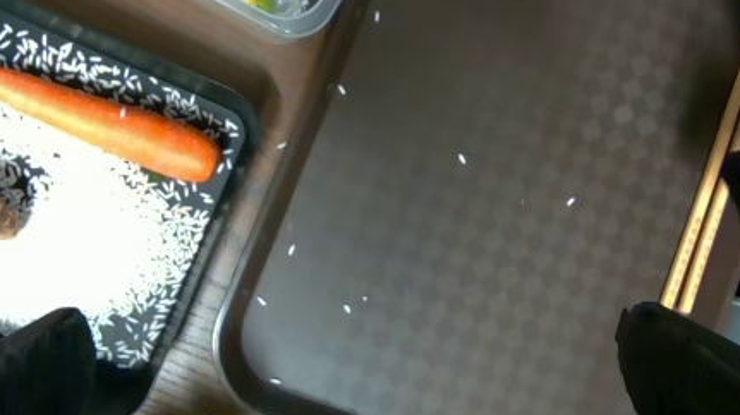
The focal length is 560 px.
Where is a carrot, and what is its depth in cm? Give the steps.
Location: (131, 131)
Edge pixels: (85, 139), (100, 99)
Apparent size = sqrt((100 - 85)^2 + (139 - 99)^2) = 43 px
Actual size ≈ 2.3 cm
Distance = focal length * actual size / apparent size = 560 * 2.3 / 43 = 30.0 cm
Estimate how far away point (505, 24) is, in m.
0.351
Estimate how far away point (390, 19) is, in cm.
34.1
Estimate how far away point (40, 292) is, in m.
0.313
